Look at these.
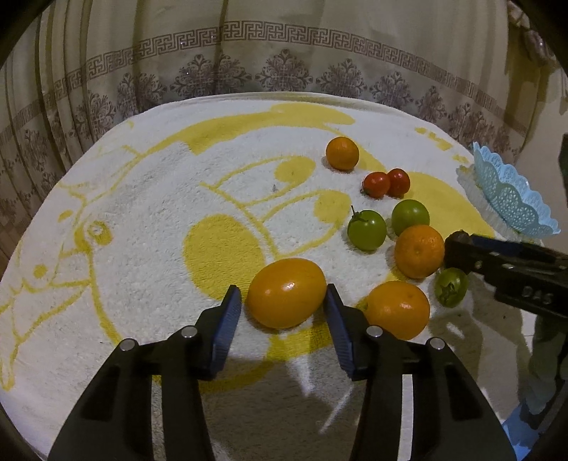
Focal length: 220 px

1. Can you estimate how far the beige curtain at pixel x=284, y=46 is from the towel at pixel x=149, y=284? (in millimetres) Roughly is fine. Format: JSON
{"result_mm": 535}
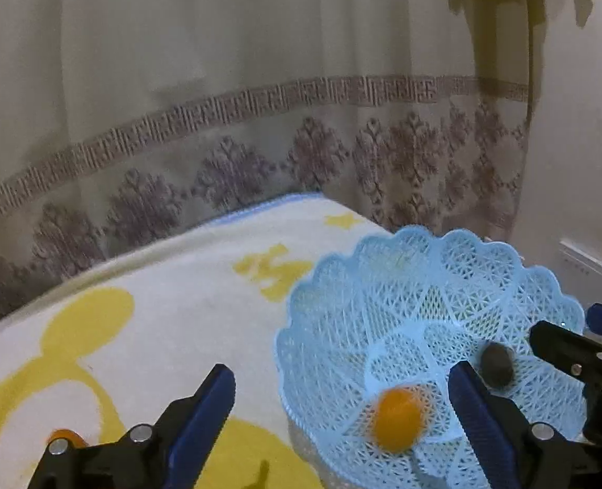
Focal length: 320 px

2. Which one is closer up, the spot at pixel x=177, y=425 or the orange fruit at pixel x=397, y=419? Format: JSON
{"result": "spot at pixel x=177, y=425"}
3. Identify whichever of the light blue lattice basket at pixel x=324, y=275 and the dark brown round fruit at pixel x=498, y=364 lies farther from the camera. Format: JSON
{"result": "light blue lattice basket"}
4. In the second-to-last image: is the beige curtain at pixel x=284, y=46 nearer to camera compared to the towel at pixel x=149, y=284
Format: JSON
{"result": false}
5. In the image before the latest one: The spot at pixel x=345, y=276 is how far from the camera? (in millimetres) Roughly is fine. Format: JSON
{"result_mm": 143}
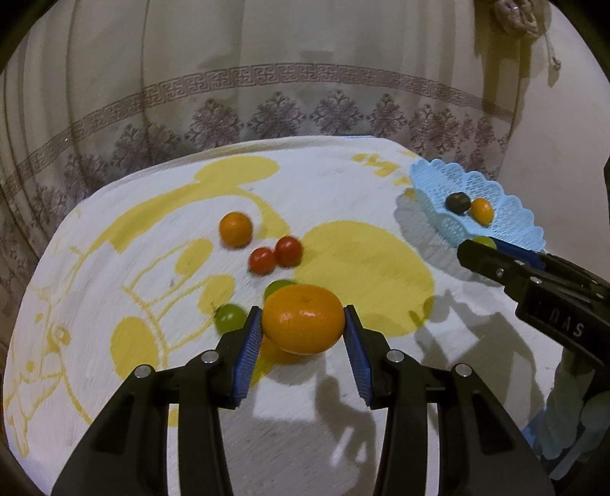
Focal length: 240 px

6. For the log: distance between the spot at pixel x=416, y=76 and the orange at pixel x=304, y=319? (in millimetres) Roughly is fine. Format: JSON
{"result_mm": 670}
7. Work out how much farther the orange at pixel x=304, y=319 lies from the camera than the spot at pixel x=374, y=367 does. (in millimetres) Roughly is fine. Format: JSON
{"result_mm": 32}
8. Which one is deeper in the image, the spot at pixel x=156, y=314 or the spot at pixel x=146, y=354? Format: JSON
{"result": "spot at pixel x=156, y=314"}
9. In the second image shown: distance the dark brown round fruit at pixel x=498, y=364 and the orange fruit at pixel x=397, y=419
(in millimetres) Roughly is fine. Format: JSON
{"result_mm": 81}
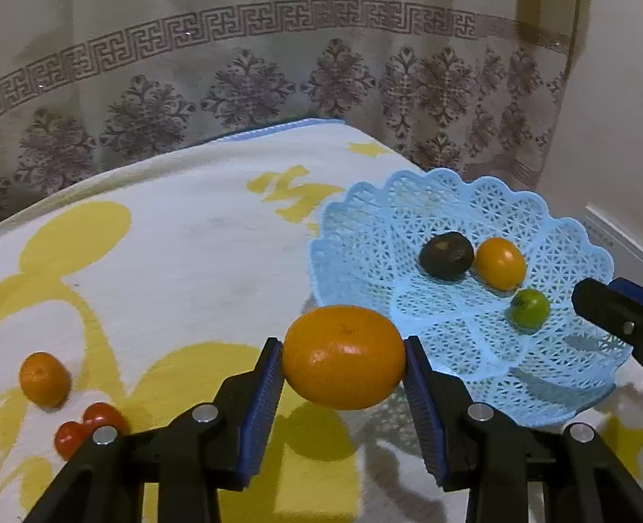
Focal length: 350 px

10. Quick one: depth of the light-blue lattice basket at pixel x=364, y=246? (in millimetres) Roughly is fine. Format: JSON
{"result_mm": 249}
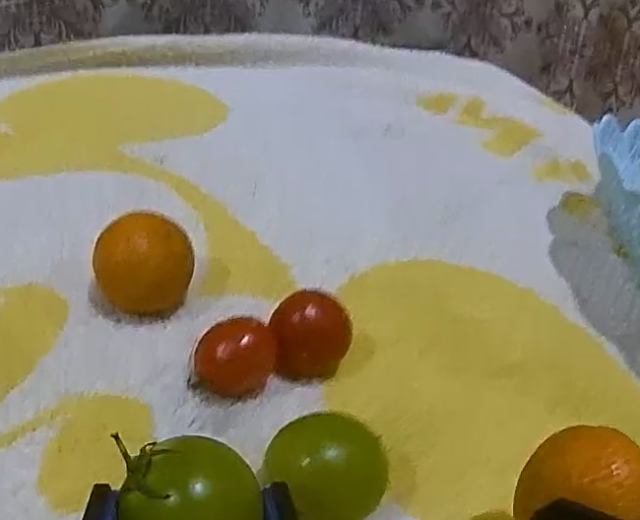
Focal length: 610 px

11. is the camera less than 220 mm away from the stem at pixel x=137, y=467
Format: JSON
{"result": true}
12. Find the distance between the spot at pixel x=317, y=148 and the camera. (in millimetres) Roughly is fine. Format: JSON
{"result_mm": 352}
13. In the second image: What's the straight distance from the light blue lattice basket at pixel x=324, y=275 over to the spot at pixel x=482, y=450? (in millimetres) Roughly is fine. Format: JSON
{"result_mm": 188}
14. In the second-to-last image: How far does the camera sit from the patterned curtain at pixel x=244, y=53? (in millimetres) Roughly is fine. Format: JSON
{"result_mm": 433}
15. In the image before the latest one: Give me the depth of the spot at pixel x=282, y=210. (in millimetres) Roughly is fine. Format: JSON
{"result_mm": 312}
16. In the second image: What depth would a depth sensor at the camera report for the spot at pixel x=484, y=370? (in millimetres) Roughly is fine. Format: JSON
{"result_mm": 172}
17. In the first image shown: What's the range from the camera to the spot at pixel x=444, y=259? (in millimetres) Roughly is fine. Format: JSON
{"result_mm": 143}
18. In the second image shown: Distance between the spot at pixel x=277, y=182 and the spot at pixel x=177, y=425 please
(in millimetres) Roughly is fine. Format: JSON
{"result_mm": 525}
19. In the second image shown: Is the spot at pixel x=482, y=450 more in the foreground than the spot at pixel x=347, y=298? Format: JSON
{"result": true}
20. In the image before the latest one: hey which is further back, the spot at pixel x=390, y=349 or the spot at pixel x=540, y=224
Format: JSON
{"result": "spot at pixel x=540, y=224"}
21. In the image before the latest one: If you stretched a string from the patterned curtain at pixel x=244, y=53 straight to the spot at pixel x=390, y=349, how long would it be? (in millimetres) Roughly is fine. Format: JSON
{"result_mm": 482}
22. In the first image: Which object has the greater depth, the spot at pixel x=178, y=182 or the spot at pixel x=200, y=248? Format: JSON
{"result": "spot at pixel x=178, y=182"}
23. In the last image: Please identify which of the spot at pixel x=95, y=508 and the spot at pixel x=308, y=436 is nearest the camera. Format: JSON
{"result": "spot at pixel x=95, y=508"}
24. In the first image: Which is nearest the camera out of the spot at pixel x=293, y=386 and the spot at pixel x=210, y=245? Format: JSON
{"result": "spot at pixel x=293, y=386"}
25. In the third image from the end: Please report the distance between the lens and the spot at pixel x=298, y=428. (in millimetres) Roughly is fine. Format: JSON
{"result_mm": 132}
